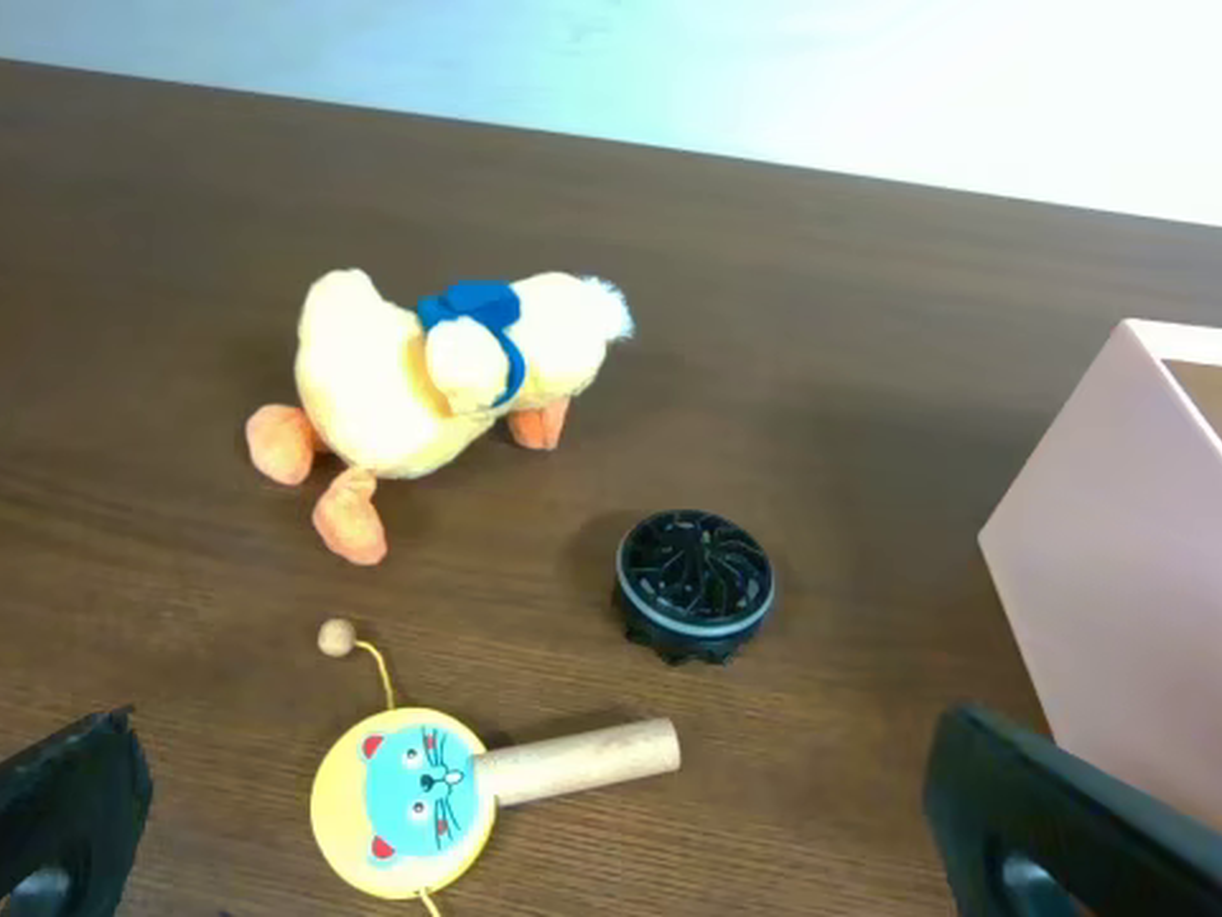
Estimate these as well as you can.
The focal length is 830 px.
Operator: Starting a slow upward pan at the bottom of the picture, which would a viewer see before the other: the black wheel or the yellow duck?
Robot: the black wheel
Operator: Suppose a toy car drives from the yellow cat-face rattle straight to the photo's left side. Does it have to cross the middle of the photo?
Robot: no
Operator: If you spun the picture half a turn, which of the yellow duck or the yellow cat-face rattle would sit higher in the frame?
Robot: the yellow cat-face rattle
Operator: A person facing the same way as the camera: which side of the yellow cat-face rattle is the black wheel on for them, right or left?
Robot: right
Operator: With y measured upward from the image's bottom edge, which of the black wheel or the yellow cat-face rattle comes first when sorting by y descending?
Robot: the black wheel
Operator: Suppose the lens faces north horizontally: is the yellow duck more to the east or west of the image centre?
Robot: west
